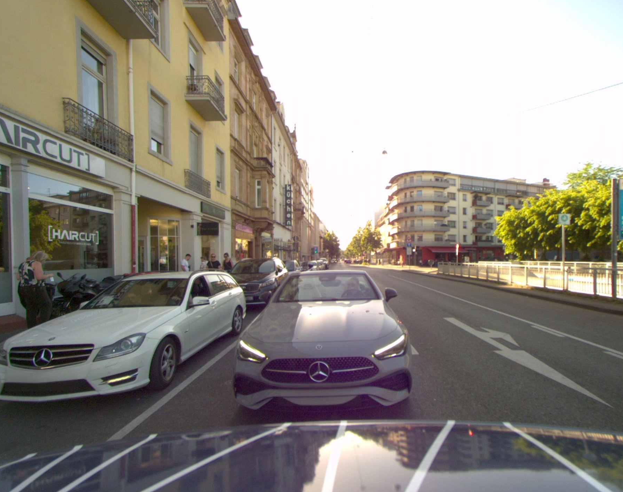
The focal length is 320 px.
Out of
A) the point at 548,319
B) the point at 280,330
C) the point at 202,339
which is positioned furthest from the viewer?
the point at 548,319

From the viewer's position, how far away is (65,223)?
39.9 ft

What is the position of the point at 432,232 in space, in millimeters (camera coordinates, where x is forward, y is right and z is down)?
(59313, 23634, -2567)

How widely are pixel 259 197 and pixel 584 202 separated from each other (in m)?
27.0

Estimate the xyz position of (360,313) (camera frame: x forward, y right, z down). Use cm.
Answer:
(406, 66, 89)

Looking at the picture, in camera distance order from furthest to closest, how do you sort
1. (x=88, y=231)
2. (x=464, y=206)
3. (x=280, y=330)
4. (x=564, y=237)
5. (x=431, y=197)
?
(x=464, y=206), (x=431, y=197), (x=564, y=237), (x=88, y=231), (x=280, y=330)

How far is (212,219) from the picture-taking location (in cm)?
1713

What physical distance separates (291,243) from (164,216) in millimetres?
25399

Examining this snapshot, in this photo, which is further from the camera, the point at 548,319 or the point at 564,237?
the point at 564,237

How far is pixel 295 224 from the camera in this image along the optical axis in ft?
150

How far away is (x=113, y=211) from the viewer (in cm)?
1031

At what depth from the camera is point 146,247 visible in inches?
560

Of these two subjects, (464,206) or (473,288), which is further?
(464,206)

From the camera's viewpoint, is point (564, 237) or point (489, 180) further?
point (489, 180)

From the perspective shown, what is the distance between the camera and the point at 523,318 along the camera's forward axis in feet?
26.3

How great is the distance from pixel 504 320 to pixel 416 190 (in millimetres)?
56187

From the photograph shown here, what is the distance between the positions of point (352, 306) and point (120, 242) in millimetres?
8324

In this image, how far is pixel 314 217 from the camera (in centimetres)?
7923

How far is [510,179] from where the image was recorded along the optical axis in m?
73.3

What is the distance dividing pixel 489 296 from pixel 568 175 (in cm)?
3807

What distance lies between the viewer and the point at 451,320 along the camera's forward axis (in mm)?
7734

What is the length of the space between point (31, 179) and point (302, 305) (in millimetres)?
7015

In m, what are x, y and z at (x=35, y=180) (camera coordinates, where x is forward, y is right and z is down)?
(8.02, -6.17, -1.46)
